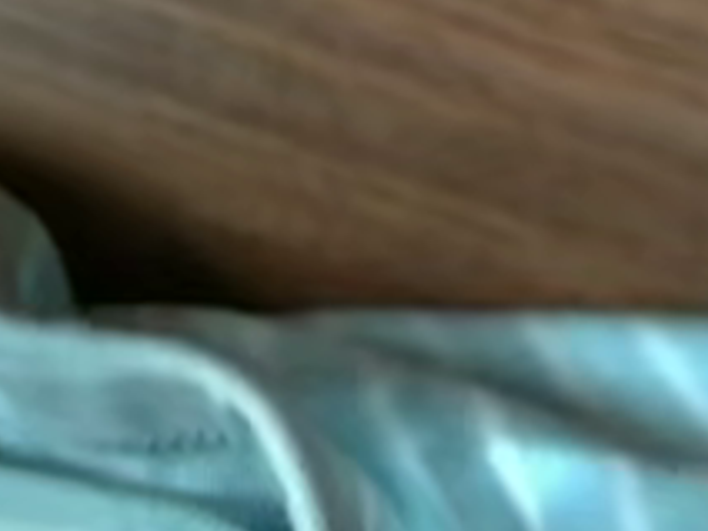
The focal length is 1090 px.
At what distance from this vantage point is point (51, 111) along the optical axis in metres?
0.125

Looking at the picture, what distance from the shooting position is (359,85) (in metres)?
0.117

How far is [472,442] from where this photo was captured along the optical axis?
0.386 ft

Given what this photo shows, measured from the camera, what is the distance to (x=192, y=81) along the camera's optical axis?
120 millimetres

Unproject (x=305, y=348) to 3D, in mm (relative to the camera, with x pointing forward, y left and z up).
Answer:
(121, 5, -9)

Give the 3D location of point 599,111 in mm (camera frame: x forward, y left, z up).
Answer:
(114, -26, 16)

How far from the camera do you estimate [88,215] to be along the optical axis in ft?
0.421

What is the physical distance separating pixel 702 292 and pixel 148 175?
64 millimetres

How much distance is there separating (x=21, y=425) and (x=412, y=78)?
55 millimetres

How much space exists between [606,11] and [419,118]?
0.074ft

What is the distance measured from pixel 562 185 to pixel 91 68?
54mm

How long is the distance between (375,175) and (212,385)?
1.30 inches

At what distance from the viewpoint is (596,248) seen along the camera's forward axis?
11.9 centimetres

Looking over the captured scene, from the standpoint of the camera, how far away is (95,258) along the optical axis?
0.130 m

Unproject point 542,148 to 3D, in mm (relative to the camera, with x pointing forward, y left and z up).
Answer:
(116, -20, 13)

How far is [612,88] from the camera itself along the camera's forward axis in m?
0.113

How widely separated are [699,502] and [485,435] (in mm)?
23

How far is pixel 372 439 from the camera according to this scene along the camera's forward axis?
116 mm
